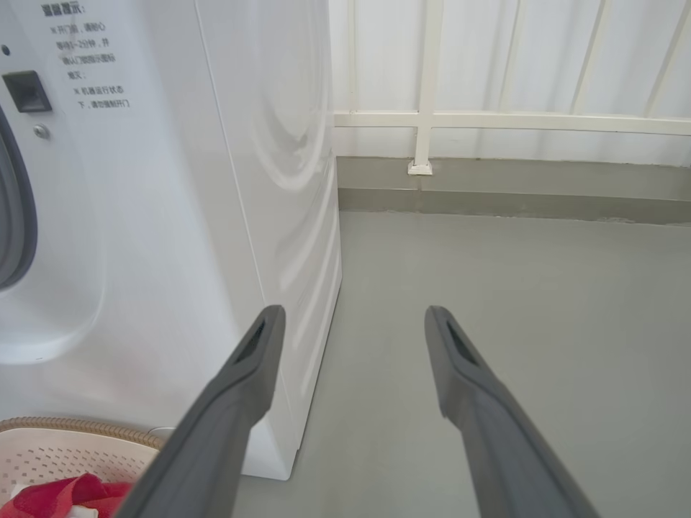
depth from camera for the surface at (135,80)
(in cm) ~17.3 cm.
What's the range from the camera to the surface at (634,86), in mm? ~1033 mm.
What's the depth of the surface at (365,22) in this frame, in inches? ~42.3 in.
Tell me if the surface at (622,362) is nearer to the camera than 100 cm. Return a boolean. True
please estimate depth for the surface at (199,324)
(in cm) ~26.7 cm.
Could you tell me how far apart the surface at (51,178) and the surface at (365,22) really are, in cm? ~107.9 cm.
